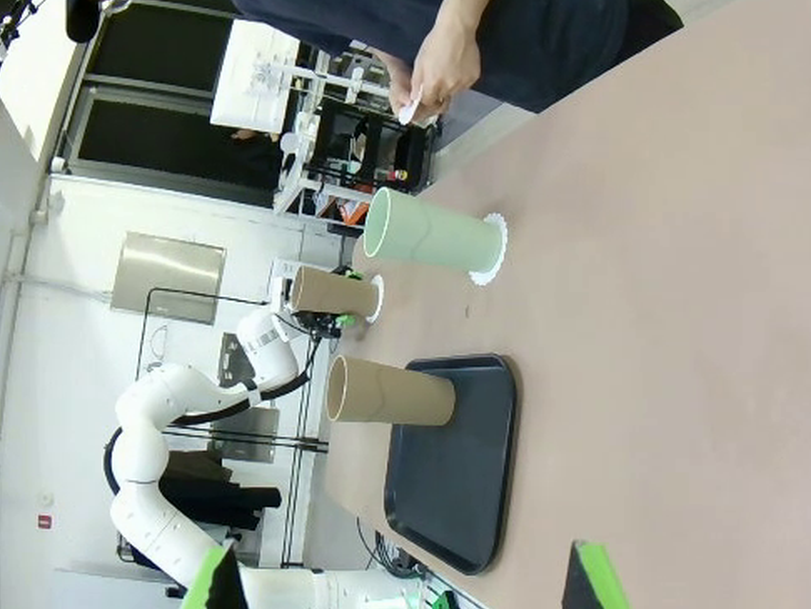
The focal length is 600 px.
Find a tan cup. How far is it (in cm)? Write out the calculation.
Location: (366, 392)
Endpoints: (328, 386), (452, 411)
Apparent span = sqrt((452 - 328)^2 + (411 - 386)^2) = 126 px
True span ≈ 17.0 cm
Depth = focal length * true span / apparent span = 600 * 17.0 / 126 = 81.0 cm
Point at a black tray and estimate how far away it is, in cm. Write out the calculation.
Location: (448, 473)
Endpoints: (438, 556), (461, 357)
Apparent span = sqrt((461 - 438)^2 + (556 - 357)^2) = 200 px
True span ≈ 26.6 cm
Depth = focal length * true span / apparent span = 600 * 26.6 / 200 = 79.8 cm
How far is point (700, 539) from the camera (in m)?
0.394
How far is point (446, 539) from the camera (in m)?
0.767
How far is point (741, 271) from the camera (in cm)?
38.3
